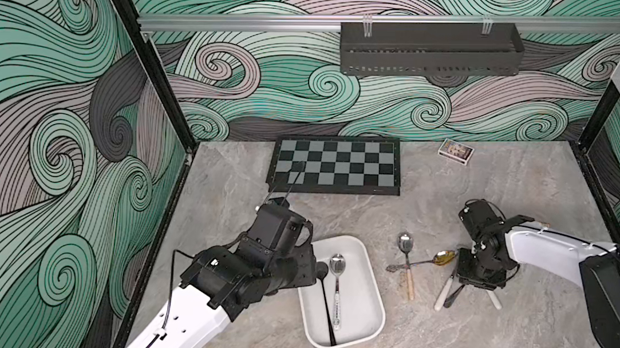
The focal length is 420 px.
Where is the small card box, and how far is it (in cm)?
(461, 153), 119.9 cm
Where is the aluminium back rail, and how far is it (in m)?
(393, 20), 0.954 m
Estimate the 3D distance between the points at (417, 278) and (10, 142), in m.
0.794
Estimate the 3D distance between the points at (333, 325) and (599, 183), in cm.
86.7
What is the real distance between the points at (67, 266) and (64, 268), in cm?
0.7
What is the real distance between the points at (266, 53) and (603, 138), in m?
0.965
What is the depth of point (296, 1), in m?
0.957
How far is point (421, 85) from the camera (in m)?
1.143
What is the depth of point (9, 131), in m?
0.651
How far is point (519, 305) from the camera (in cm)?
92.0
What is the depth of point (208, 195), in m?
1.123
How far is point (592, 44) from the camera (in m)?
1.037
